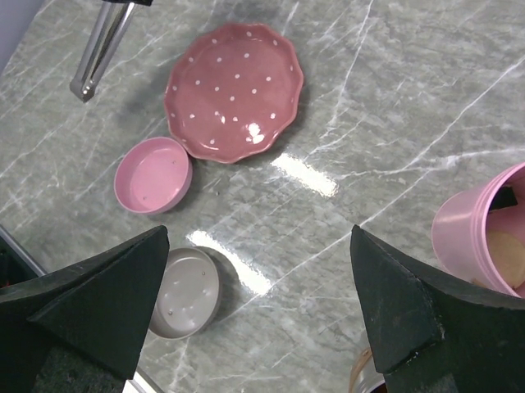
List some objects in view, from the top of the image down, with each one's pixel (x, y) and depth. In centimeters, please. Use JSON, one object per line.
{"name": "metal tongs", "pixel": [114, 17], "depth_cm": 36.9}
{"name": "pink polka dot plate", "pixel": [237, 88], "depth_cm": 43.8}
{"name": "pink bowl", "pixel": [154, 175], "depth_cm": 45.6}
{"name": "pink bucket", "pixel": [459, 228], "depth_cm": 25.2}
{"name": "gray bowl", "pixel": [189, 298], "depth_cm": 42.2}

